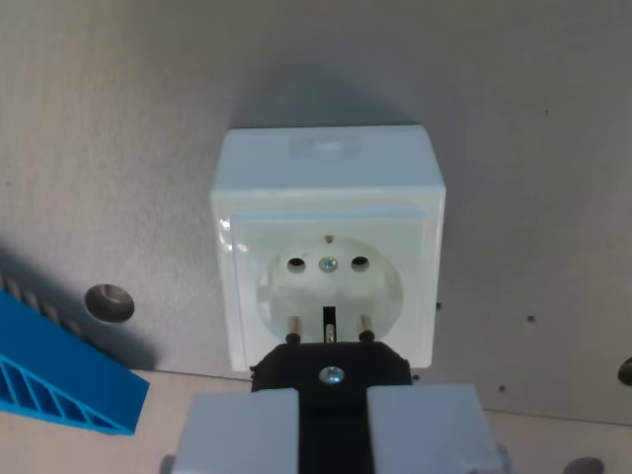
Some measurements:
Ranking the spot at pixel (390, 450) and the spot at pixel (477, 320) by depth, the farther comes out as the spot at pixel (477, 320).
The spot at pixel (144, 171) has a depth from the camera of 199 mm.
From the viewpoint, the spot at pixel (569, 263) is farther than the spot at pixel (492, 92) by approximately 31 mm.
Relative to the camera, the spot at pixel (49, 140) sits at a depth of 195 mm.
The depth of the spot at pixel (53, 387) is 204 mm.
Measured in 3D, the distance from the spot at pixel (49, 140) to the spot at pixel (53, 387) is 83 mm.
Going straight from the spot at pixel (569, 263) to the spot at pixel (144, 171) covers 152 mm.
